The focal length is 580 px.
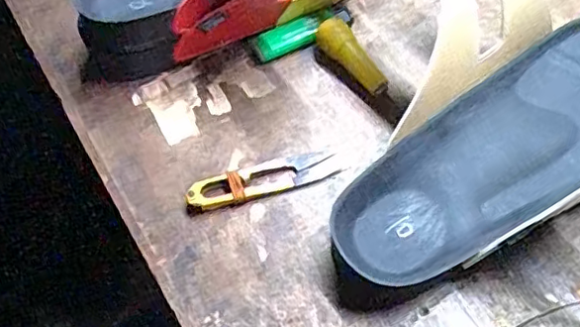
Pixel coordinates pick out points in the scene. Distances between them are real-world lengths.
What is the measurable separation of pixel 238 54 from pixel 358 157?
129 millimetres

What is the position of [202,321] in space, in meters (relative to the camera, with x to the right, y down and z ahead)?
(-0.052, 0.093, 0.344)

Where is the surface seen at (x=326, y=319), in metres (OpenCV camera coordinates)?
(0.021, 0.092, 0.340)

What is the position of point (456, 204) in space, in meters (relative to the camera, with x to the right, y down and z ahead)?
(0.103, 0.025, 0.353)

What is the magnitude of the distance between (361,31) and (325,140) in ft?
0.35

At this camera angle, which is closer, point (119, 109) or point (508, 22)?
point (508, 22)

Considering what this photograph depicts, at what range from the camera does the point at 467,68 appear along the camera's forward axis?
14.53 inches

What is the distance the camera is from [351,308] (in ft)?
1.12

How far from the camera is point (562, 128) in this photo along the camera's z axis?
38.1cm

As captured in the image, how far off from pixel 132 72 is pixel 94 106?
37 millimetres

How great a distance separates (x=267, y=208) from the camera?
38.2 cm

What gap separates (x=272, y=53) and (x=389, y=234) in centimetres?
17.7

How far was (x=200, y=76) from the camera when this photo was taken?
445 mm

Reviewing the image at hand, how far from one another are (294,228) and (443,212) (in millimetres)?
95

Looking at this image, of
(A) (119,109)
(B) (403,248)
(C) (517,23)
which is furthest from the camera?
(A) (119,109)

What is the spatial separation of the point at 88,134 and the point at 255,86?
0.412 feet

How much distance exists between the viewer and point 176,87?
0.44m

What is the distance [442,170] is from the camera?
0.36 metres

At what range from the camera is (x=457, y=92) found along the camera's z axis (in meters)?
0.37

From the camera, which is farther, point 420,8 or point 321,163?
point 420,8

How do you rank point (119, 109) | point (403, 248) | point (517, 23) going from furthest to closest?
point (119, 109), point (517, 23), point (403, 248)

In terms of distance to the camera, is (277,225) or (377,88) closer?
(277,225)

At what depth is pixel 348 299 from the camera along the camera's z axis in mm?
344
